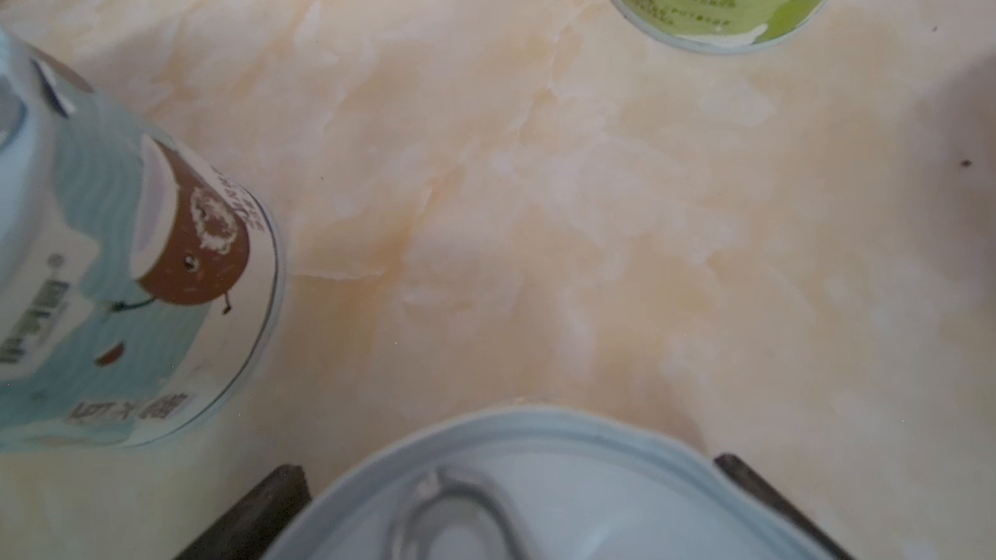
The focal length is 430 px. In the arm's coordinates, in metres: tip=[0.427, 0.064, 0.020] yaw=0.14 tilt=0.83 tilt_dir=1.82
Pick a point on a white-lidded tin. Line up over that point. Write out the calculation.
White-lidded tin: pixel (94, 260)
Spot straight below the gripper: (504, 475)
Gap right in the image ≈ -0.061 m
Gap up in the image ≈ 0.036 m
Image right, in the arm's axes = (cos(yaw), sin(yaw)) = (cos(0.14), sin(0.14)) = (0.990, 0.140)
Image up, in the arm's axes = (-sin(yaw), cos(yaw)) = (-0.140, 0.990)
Move = gap right · image right + gap up · image up = -0.061 · (0.990, 0.140) + 0.036 · (-0.140, 0.990) = (-0.065, 0.027) m
Target = tip + move = (0.427, 0.064) + (-0.065, 0.027) = (0.362, 0.091) m
Length of the move = √((-0.065)² + 0.027²) = 0.070 m
Lined up to begin with (within 0.02 m)? 0.070 ≥ 0.02, so no
